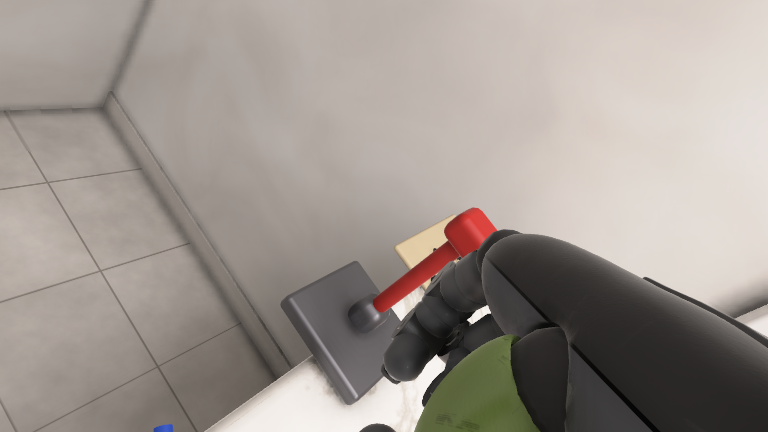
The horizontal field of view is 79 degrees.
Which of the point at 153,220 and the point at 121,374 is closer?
the point at 121,374

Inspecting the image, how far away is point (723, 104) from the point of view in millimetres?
683

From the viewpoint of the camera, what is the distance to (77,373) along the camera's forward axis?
42.11 inches

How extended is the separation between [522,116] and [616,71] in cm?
16.3

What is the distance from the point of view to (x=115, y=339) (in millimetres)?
1162

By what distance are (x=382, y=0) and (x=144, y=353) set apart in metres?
1.02

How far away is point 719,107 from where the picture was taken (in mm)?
686

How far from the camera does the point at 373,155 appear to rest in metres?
1.03

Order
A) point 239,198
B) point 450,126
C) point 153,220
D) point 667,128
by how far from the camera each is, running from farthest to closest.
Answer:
point 153,220 > point 239,198 > point 450,126 > point 667,128

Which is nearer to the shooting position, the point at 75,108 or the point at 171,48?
the point at 171,48

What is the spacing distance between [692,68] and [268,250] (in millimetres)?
1025

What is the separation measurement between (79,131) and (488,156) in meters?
1.28

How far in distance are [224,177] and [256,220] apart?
0.16 metres

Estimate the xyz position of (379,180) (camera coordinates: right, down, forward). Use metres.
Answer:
(-0.010, -0.079, 1.035)

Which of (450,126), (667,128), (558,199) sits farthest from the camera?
(450,126)

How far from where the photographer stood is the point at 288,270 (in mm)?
1258

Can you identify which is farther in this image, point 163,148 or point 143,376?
point 163,148

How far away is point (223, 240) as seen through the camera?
1.38m

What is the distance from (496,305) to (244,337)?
139.2 centimetres

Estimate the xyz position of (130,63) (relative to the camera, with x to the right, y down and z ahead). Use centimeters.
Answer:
(-77.6, -46.7, 142.6)

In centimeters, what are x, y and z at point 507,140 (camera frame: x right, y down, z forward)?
(22.9, -14.0, 86.3)

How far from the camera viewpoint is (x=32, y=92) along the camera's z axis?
1.33 m

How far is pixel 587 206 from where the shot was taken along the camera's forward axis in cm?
81.5
